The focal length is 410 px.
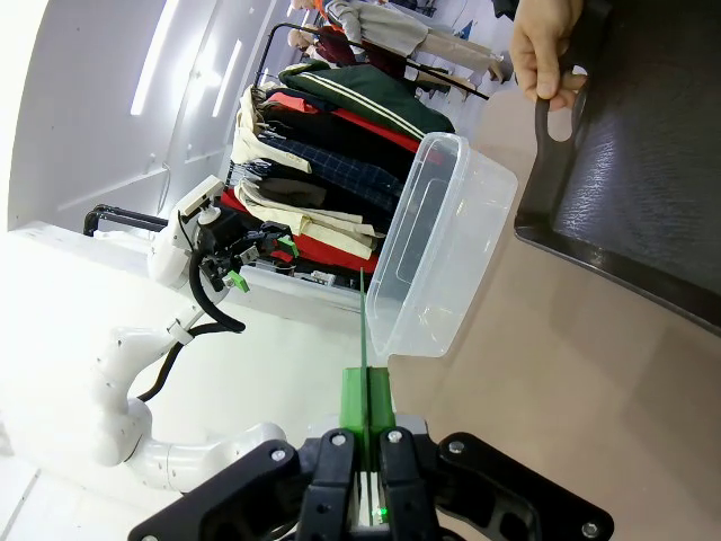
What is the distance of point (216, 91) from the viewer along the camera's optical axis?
14.778 feet

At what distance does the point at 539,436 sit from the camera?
1.147 feet

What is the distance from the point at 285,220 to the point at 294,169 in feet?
0.74

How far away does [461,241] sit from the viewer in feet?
1.68

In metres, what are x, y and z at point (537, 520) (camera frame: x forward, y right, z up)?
(0.077, 0.041, -0.056)

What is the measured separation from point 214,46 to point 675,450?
4912 mm

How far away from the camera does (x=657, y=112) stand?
0.731 feet

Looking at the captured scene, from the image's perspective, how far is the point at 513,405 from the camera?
408 mm

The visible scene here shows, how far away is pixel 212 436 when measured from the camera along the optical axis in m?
2.02

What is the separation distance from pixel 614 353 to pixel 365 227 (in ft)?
5.20

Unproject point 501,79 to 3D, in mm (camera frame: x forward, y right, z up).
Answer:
(2399, 946, 1336)

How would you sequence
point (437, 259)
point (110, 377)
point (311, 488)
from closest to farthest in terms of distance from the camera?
point (311, 488) → point (437, 259) → point (110, 377)

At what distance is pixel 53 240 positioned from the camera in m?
1.64

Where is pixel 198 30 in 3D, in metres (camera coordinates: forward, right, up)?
(3.316, -1.621, 2.473)

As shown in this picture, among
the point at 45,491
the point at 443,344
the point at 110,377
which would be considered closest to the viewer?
the point at 443,344

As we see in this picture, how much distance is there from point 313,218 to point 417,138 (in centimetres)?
55.3

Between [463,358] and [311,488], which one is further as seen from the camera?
[463,358]

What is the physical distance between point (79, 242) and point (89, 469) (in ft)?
5.04

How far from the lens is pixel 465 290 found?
0.55 m

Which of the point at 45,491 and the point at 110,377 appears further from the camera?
the point at 45,491

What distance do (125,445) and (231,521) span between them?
802 millimetres

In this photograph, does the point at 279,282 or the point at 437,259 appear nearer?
the point at 437,259

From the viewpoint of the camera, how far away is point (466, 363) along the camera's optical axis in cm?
53.7
